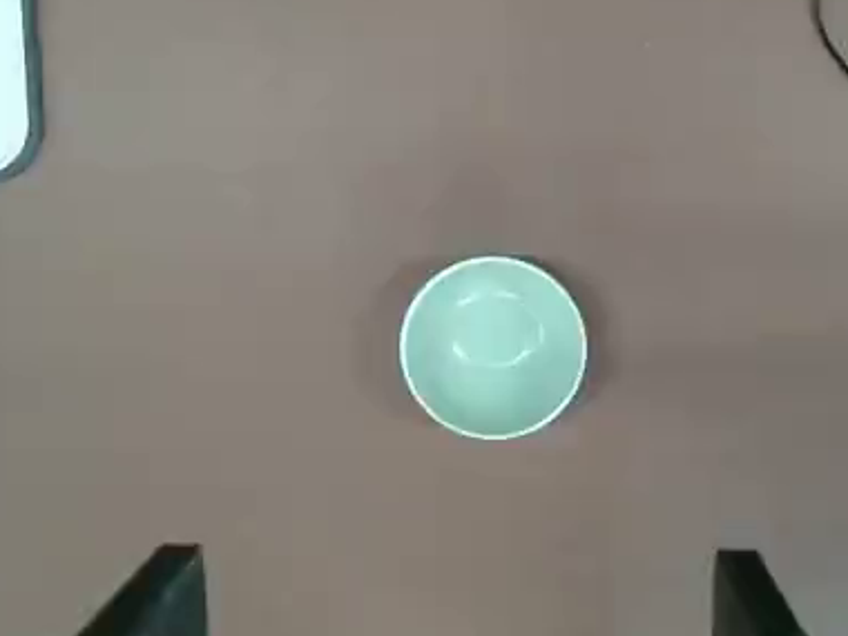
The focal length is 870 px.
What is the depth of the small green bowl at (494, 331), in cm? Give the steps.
True span ~ 12.4 cm
Opposite edges: (400, 348), (585, 348)
Span in pixels = 585 - 400 = 185 px
Depth = focal length * true span / span in pixels = 870 * 12.4 / 185 = 58.3 cm
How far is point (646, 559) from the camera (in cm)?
63.5
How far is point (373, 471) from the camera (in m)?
0.63
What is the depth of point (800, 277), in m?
0.61
